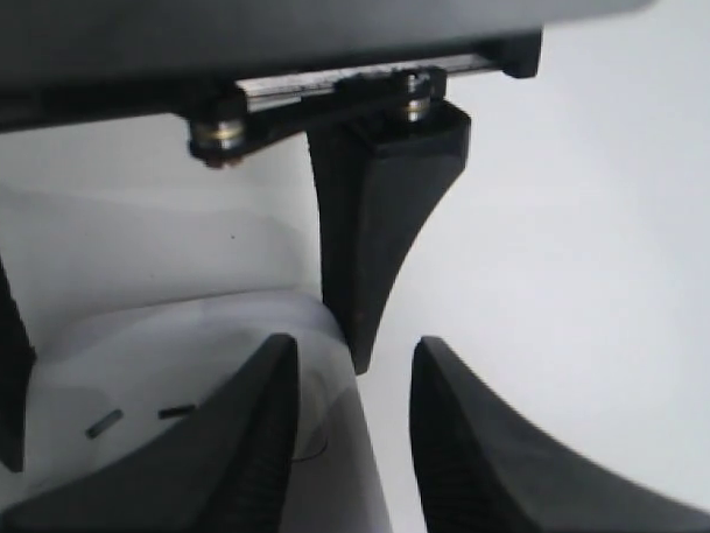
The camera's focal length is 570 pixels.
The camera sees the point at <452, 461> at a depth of 8.4 cm.
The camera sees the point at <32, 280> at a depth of 15.4 cm.
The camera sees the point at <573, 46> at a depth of 24.8 cm.
